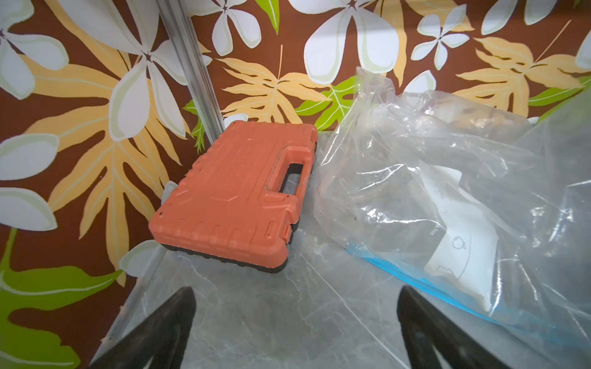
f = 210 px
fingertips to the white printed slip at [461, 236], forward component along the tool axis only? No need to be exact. 7 centimeters
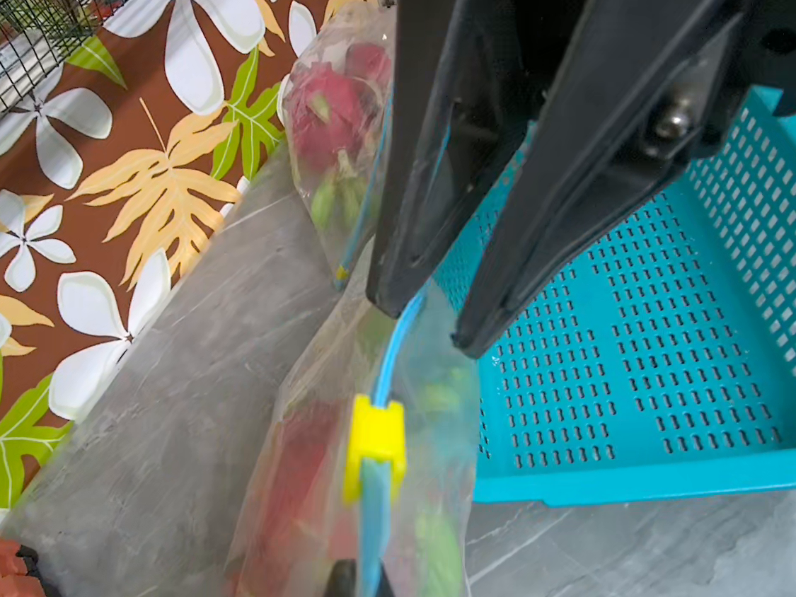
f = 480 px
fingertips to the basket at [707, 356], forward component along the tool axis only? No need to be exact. 24 centimeters
